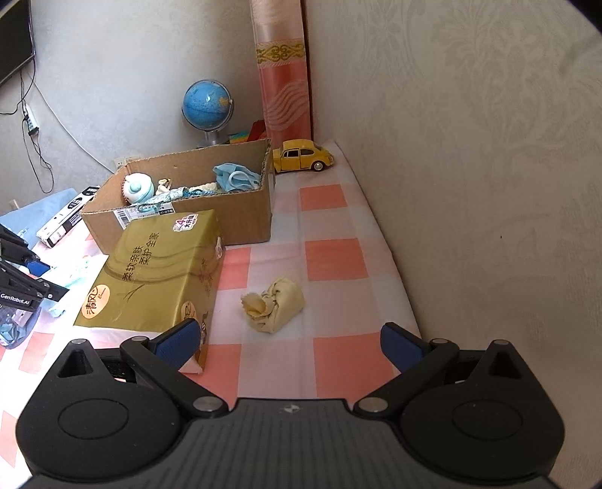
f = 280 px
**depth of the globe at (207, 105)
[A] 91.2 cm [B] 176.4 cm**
[A] 91.2 cm

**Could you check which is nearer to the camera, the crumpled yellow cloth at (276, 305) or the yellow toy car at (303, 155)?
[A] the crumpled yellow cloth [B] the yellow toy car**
[A] the crumpled yellow cloth

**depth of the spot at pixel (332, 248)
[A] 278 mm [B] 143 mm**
[A] 278 mm

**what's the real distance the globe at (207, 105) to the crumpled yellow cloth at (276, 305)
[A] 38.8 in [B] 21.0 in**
[A] 38.8 in

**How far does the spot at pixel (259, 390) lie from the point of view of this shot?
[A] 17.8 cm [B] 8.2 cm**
[A] 17.8 cm

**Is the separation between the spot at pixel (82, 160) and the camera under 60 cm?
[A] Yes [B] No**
[B] No

